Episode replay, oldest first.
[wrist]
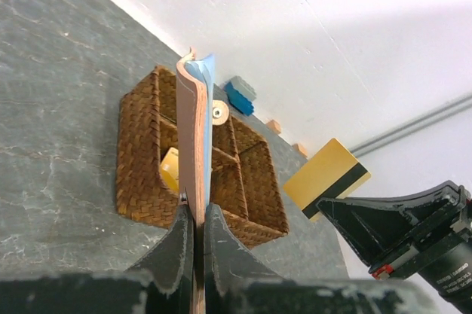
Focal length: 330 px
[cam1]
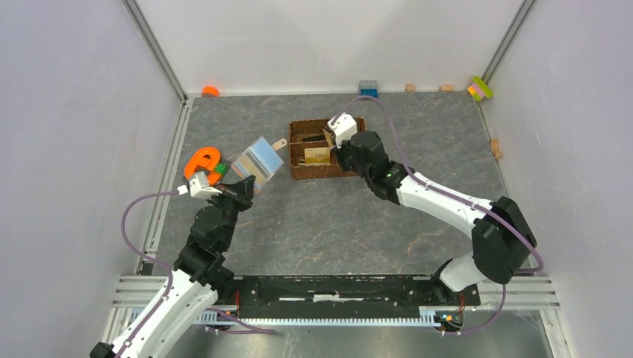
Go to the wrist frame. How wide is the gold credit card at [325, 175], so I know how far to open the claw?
5.0cm
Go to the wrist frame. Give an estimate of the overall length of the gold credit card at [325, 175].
8.1cm
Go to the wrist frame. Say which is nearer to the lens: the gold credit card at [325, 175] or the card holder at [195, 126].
The card holder
